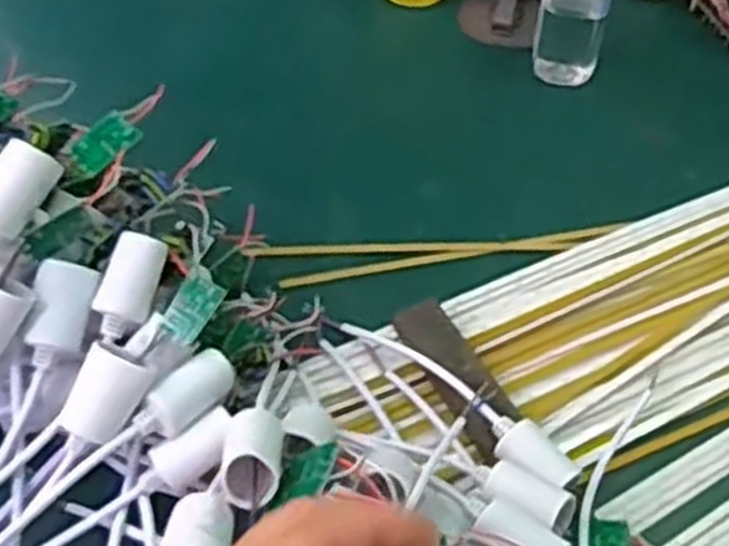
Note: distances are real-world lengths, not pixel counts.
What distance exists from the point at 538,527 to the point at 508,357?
153mm

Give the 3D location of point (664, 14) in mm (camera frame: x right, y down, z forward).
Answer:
(286, -247, 870)

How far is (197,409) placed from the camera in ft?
1.672

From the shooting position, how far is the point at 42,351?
50.3cm

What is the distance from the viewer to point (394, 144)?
73.9 cm

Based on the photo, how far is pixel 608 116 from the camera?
2.538ft

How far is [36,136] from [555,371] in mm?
328

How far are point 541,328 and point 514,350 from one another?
28 mm

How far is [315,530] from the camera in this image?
0.307 meters

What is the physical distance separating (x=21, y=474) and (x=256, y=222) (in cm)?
22.7

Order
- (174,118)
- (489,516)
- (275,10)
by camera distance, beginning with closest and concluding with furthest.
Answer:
(489,516) < (174,118) < (275,10)

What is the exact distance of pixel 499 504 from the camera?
18.56 inches

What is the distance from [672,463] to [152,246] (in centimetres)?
32.3

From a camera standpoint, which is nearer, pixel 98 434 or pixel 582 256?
pixel 98 434

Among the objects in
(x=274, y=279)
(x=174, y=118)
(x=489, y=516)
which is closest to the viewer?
(x=489, y=516)

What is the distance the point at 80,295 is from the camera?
1.665ft

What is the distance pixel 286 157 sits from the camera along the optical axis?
71.4 centimetres

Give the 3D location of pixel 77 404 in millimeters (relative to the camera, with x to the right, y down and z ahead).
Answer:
(-138, 64, 491)

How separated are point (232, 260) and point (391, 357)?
0.402ft

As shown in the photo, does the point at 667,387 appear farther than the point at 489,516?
Yes

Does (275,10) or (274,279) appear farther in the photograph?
(275,10)

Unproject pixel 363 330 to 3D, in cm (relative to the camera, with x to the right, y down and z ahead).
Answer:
(0.1, 3.6, 61.4)

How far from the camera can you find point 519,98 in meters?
0.790
